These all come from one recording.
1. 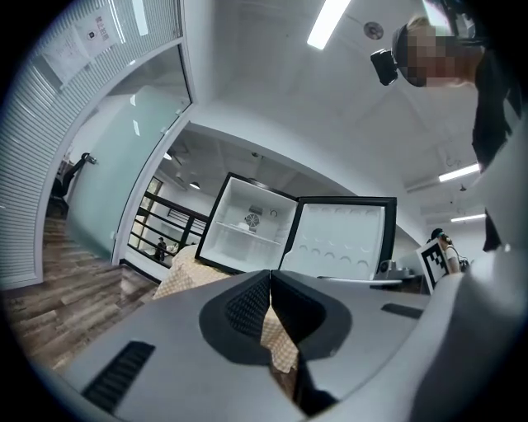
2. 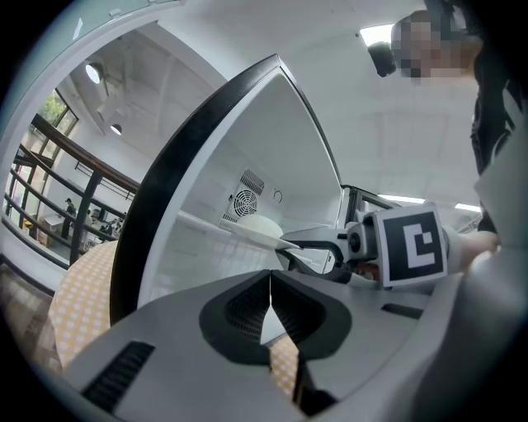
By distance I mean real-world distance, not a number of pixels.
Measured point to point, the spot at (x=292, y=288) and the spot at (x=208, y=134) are 13 cm apart.
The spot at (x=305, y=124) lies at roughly 20 cm from the camera.
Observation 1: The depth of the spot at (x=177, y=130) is 133 cm.
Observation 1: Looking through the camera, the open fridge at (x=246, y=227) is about 66 cm away.
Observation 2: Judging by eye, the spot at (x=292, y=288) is 8 cm from the camera.
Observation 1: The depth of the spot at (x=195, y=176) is 355 cm.
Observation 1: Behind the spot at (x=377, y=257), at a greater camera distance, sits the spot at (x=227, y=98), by 143 cm.
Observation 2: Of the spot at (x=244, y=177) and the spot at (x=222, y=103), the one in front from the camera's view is the spot at (x=222, y=103).
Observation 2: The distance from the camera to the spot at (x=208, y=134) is 8 cm.
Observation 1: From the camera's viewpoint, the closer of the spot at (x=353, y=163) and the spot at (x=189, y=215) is the spot at (x=189, y=215).
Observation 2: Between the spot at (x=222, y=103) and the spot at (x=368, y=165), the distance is 34 cm.
